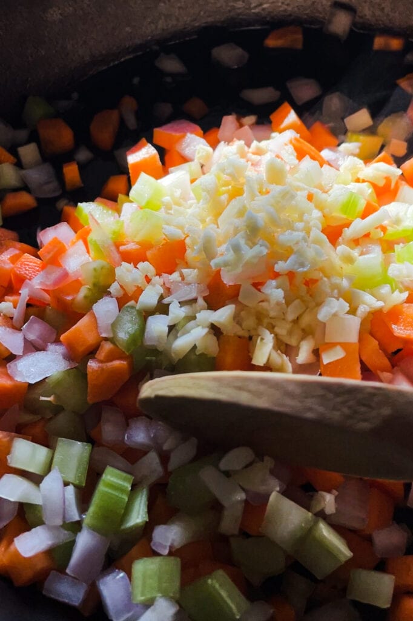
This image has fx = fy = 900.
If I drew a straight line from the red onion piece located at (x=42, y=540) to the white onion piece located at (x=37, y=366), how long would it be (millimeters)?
38 mm.
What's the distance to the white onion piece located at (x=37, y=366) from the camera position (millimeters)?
201 mm.
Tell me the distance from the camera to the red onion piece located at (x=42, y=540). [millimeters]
191 mm.
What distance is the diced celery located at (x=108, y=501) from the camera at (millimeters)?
190 mm.
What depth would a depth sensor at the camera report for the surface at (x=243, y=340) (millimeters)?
195 mm.
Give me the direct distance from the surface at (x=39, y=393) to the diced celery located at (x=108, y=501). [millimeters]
30 mm.
